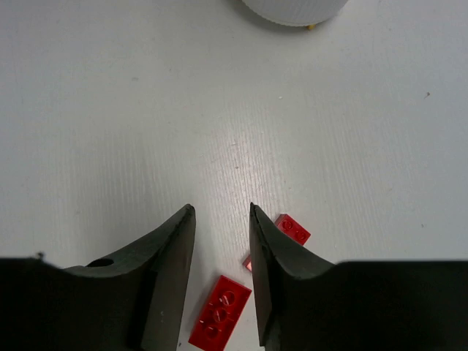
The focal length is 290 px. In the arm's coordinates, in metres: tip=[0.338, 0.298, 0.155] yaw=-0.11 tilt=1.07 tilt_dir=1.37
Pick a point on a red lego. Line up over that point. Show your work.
Red lego: pixel (220, 314)
Spot straight below the gripper: (206, 219)
Gap right in the image ≈ 0.013 m
Gap up in the image ≈ -0.084 m
Image right, in the arm's axes = (cos(yaw), sin(yaw)) = (cos(-0.11), sin(-0.11)) = (0.994, -0.110)
Image up, in the arm's axes = (-sin(yaw), cos(yaw)) = (0.110, 0.994)
Move = gap right · image right + gap up · image up = 0.013 · (0.994, -0.110) + (-0.084) · (0.110, 0.994) = (0.004, -0.085) m
Target = tip + move = (0.338, 0.298) + (0.004, -0.085) = (0.342, 0.213) m
Distance to move = √(0.004² + (-0.085)²) = 0.085 m
Lined up already (within 0.02 m)? 0.085 ≥ 0.02, so no
